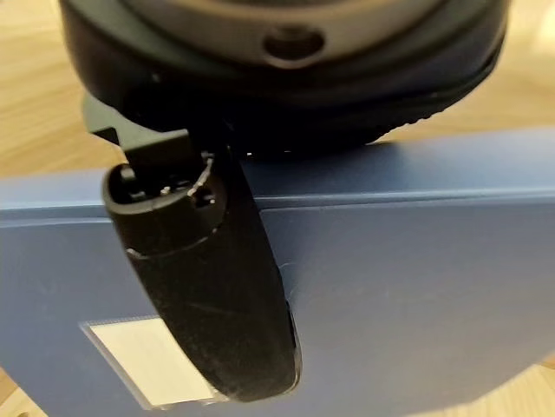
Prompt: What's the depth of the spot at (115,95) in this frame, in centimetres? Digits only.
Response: 5.5

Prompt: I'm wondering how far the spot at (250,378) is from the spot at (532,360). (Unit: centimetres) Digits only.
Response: 16.4

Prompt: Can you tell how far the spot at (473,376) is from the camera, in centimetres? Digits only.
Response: 15.3

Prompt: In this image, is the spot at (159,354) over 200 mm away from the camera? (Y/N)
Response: N

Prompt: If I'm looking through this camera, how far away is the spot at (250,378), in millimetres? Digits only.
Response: 88

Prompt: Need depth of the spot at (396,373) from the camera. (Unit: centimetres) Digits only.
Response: 14.6

